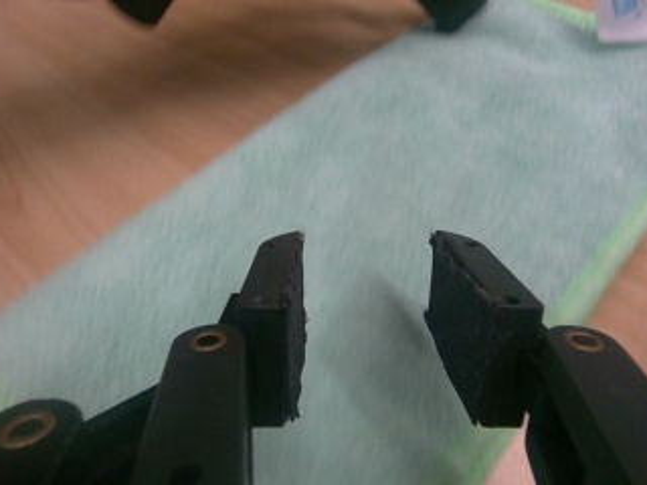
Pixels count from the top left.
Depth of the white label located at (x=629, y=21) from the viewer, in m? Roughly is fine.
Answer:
Approx. 0.20 m
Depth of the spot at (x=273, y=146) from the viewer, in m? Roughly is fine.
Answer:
Approx. 0.18 m
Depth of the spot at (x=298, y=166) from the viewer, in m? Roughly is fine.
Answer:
Approx. 0.17 m
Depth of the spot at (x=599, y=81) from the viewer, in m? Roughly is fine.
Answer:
Approx. 0.18 m
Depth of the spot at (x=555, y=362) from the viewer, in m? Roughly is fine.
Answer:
Approx. 0.06 m
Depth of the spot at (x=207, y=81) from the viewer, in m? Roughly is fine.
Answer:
Approx. 0.21 m
